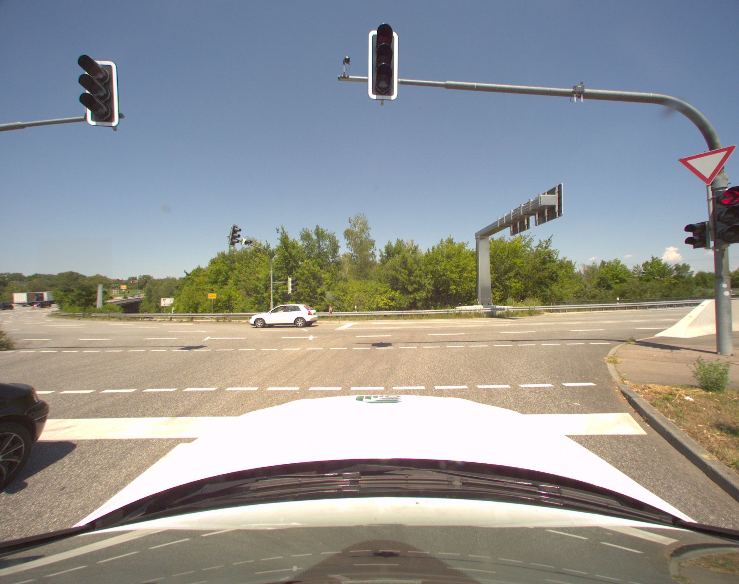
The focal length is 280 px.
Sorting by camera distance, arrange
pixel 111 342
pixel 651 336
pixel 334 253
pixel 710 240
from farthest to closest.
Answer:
pixel 334 253 > pixel 111 342 > pixel 651 336 > pixel 710 240

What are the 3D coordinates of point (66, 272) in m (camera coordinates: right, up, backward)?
(-37.57, 2.20, -33.66)

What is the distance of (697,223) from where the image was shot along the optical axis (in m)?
6.15

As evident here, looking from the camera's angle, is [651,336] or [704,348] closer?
[704,348]

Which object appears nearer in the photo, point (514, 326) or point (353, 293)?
point (514, 326)

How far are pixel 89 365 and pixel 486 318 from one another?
74.9 feet

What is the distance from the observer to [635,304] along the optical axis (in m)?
26.6

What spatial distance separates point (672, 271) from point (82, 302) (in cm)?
13011

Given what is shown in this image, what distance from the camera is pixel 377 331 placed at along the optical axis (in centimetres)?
1321

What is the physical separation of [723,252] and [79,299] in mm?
62883

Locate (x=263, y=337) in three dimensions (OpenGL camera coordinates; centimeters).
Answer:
(-459, -192, -1139)

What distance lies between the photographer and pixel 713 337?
801 cm

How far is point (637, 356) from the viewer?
20.0ft

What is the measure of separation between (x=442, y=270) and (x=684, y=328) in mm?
18226

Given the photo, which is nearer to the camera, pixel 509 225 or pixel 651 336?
pixel 651 336

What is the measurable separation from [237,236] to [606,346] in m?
18.9

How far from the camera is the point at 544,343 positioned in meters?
8.19

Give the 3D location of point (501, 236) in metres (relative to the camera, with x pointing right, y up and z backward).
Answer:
(17.34, 7.30, -37.77)

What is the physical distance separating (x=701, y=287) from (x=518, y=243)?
68000 mm

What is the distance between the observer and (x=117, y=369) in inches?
241

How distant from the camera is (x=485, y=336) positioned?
401 inches

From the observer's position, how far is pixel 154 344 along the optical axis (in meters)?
10.0

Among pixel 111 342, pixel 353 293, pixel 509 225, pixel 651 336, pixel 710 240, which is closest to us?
pixel 710 240
